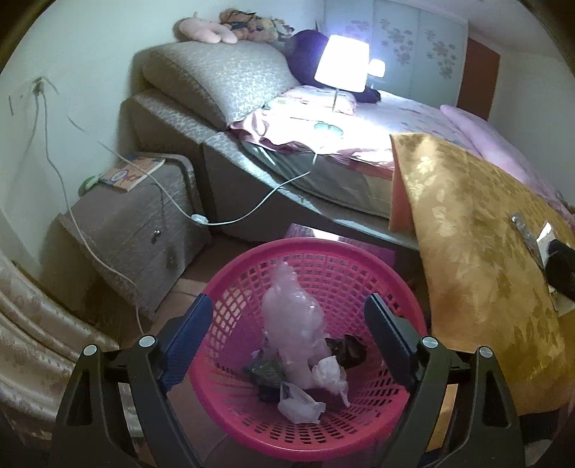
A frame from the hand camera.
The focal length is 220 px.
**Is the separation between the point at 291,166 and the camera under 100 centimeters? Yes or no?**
yes

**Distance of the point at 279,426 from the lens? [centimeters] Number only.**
16.3

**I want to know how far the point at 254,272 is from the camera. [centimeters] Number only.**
23.0

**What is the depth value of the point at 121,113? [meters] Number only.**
0.602

